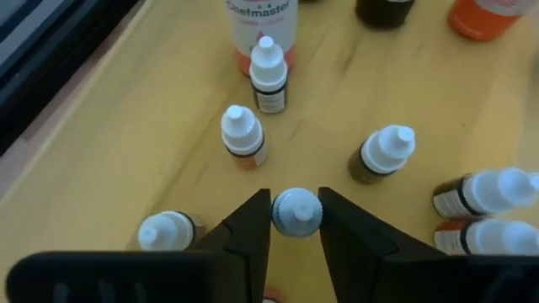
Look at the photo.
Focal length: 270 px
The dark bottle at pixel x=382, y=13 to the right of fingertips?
Yes

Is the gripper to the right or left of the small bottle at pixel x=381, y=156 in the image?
left

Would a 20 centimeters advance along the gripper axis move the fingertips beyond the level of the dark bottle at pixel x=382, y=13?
Yes

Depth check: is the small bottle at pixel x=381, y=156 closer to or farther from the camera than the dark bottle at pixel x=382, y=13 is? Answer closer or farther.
closer

